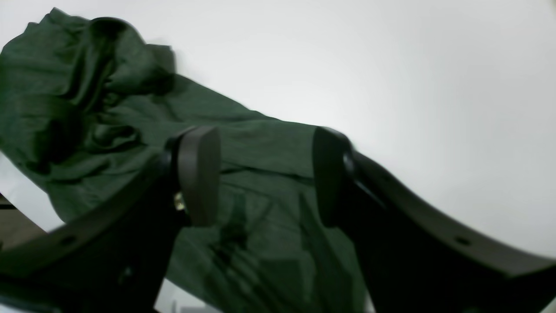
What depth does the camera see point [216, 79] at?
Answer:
9.9 inches
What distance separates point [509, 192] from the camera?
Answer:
8.4 inches
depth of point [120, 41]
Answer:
9.2 inches
